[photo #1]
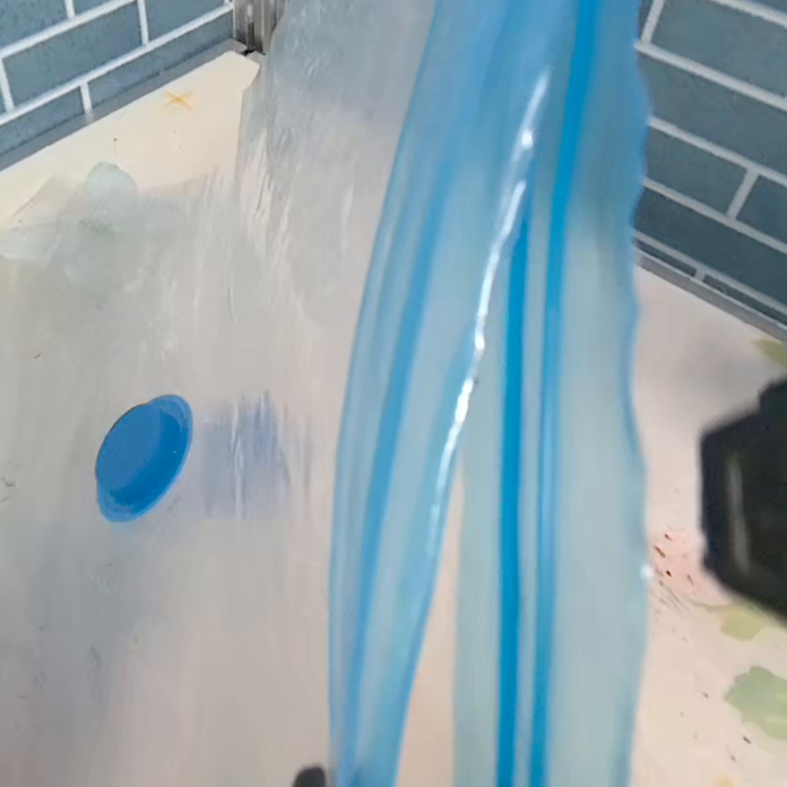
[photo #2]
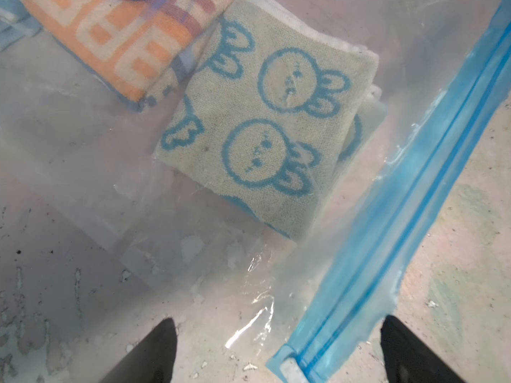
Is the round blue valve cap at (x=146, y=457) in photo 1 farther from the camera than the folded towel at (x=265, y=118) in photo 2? Yes.
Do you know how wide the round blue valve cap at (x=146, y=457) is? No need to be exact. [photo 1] 4 cm.
